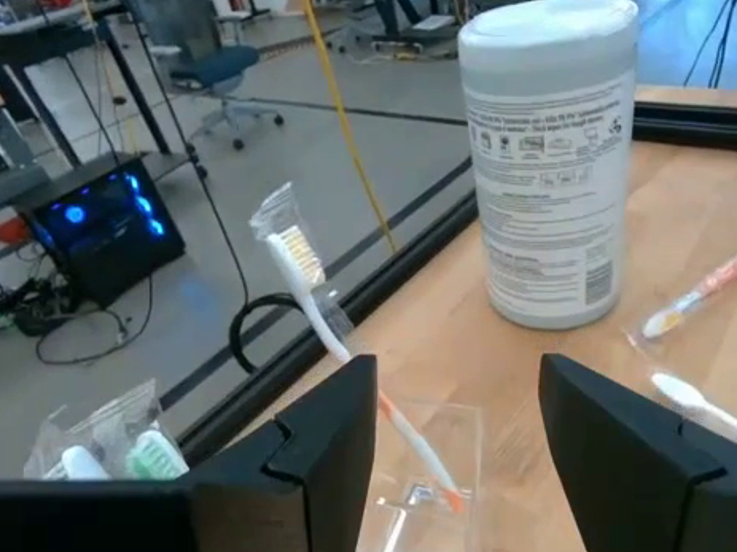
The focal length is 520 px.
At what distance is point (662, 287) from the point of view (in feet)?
1.294

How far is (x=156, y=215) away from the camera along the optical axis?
238.6 centimetres

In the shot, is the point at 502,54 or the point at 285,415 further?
the point at 502,54

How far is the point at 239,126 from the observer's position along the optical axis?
3.761 metres

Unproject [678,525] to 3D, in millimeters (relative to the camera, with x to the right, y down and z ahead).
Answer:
(37, 30, 57)

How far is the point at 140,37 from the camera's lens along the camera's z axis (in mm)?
2789

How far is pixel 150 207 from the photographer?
2354 millimetres

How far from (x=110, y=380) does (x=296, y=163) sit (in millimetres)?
1648

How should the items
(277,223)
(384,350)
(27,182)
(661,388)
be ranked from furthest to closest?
(27,182) → (384,350) → (661,388) → (277,223)

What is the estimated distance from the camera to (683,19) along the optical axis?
358.1 cm

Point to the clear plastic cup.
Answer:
(428, 450)

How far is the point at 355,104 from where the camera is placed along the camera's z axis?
3.667m

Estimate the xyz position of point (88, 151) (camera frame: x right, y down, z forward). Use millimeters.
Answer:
(-1582, -704, 3046)

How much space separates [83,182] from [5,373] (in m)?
0.791

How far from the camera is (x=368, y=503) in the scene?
0.311 m

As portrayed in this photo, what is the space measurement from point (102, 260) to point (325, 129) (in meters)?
1.668

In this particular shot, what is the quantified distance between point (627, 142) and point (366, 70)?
4.278 m

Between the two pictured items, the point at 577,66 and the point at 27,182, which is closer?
the point at 577,66

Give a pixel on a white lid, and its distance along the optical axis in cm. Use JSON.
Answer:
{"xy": [549, 21], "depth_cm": 29.2}
